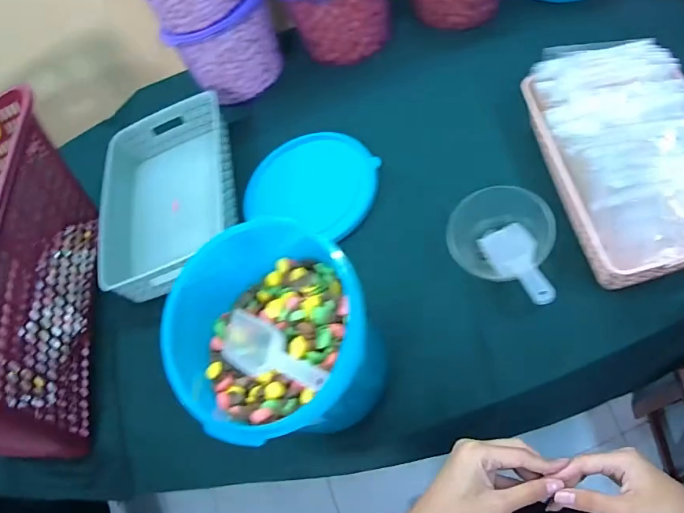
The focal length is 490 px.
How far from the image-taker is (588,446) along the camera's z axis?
1.05 m

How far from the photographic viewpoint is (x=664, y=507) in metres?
0.25

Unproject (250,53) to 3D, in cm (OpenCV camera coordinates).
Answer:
(-17.1, -32.9, 76.0)

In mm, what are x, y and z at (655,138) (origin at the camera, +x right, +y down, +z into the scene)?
(371, -137, 476)

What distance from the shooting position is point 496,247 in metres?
0.55

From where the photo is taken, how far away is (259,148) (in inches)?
34.18

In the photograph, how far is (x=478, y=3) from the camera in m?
0.73

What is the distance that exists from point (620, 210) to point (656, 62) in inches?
8.99

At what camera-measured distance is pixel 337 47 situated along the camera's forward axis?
779 mm

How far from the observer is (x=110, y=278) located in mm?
658

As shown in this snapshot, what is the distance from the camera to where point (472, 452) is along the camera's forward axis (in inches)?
12.36

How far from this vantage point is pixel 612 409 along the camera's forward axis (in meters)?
1.07

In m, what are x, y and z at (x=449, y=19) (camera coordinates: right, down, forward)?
(0.174, -0.414, 0.758)

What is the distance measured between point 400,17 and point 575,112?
451 mm
